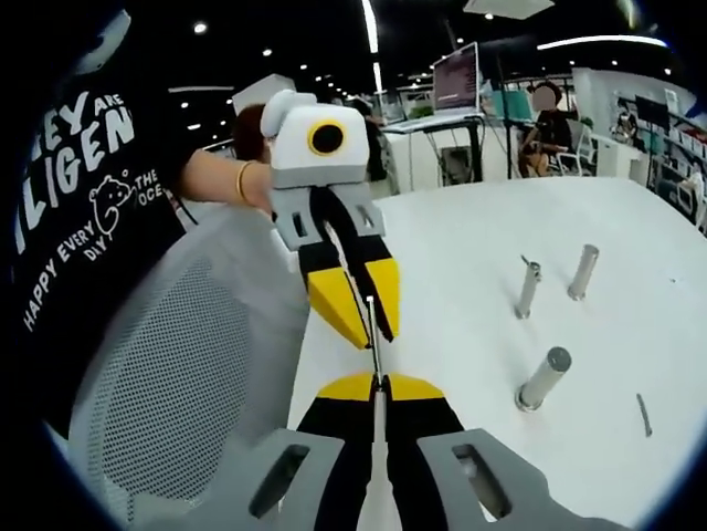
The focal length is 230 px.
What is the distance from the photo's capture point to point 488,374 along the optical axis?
0.166 metres

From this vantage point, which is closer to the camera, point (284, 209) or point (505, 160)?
point (284, 209)

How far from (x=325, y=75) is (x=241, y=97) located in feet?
5.986

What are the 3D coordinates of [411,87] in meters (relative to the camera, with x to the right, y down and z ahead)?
(0.906, -3.826, 3.770)

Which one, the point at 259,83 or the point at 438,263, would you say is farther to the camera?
the point at 259,83

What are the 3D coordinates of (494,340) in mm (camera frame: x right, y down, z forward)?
(119, 66, 192)

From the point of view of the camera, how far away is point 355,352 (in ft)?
0.727

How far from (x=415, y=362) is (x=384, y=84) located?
539.7 cm

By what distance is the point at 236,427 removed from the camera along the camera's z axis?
17.5 cm

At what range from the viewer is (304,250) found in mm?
134

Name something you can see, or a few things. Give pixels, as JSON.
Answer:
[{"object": "dark shirt", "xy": [78, 188]}]

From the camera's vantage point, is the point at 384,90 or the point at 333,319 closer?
the point at 333,319

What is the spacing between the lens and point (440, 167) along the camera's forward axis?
71.97 inches

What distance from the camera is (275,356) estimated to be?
261 mm

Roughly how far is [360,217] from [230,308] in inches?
7.81

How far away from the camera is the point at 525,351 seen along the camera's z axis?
170 mm

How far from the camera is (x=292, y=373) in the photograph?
0.861ft

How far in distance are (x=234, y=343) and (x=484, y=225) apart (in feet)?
1.333
